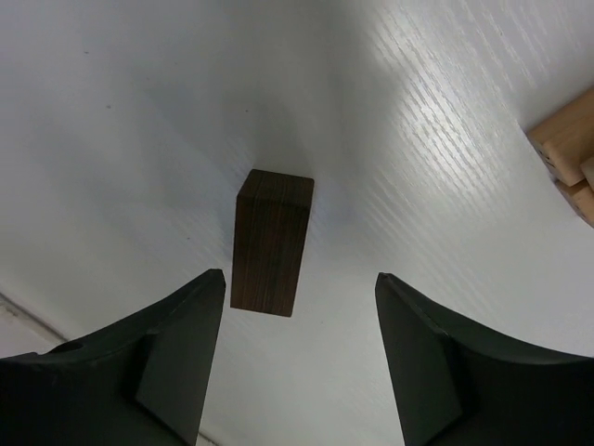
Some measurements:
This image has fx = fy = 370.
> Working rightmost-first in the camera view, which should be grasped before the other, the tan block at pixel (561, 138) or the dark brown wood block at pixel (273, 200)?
the tan block
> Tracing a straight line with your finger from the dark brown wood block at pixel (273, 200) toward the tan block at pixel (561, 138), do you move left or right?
right
